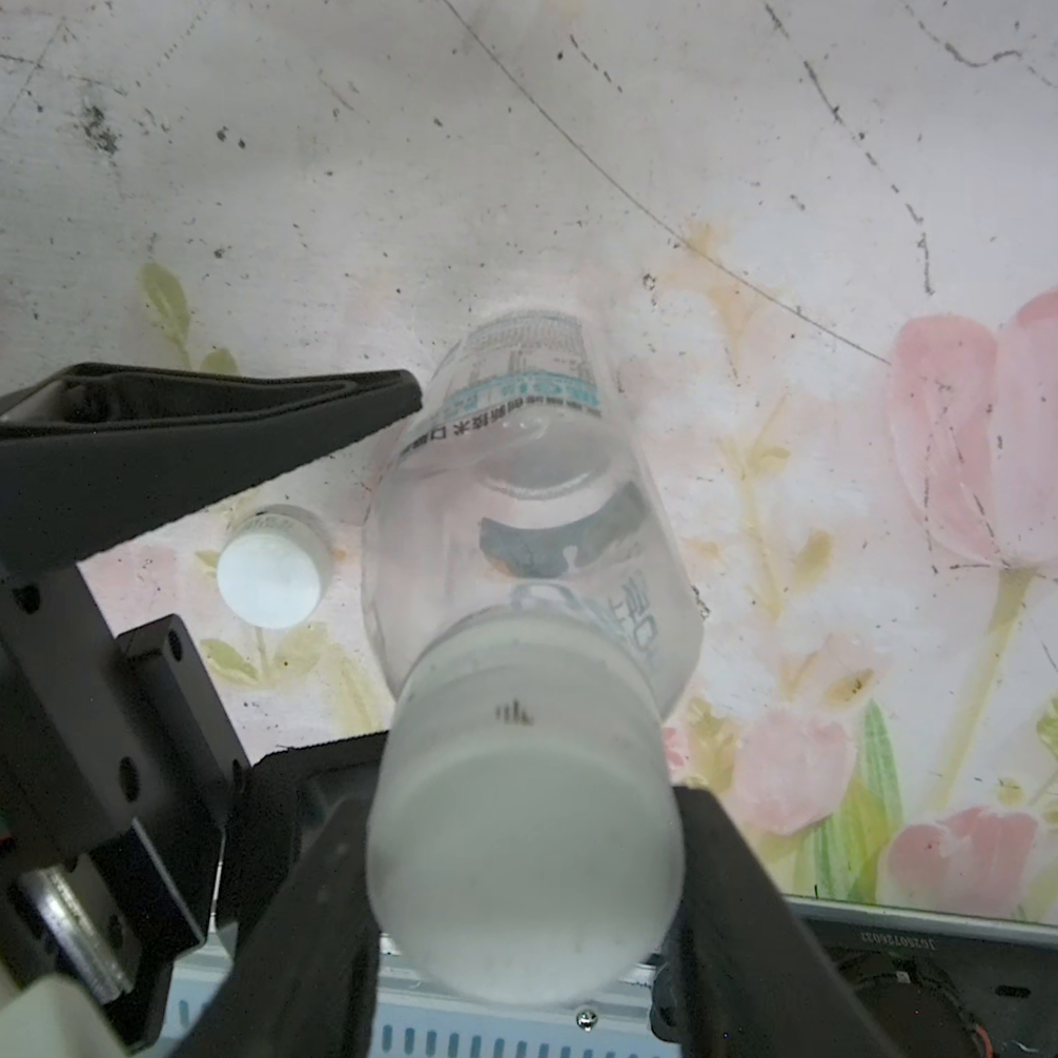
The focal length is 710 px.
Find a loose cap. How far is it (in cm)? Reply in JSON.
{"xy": [270, 563], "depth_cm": 25.9}
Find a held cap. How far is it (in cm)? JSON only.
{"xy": [524, 827], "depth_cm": 8.2}
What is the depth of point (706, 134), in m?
0.220
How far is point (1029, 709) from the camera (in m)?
0.284
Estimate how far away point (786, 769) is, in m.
0.297
